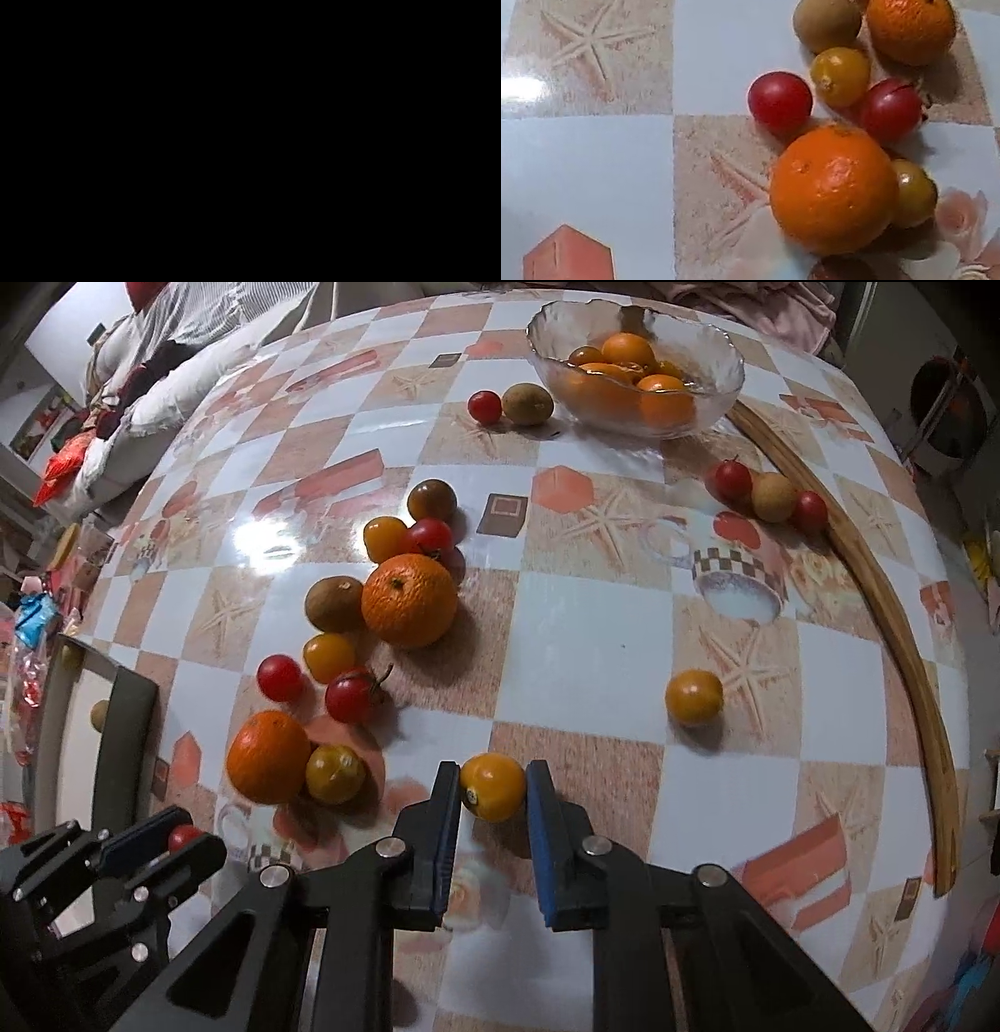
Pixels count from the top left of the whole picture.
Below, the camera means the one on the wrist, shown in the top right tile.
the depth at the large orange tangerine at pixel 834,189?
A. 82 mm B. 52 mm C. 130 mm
C
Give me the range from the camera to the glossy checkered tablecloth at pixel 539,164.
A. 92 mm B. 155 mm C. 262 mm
B
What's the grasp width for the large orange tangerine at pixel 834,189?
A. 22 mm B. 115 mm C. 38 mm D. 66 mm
C
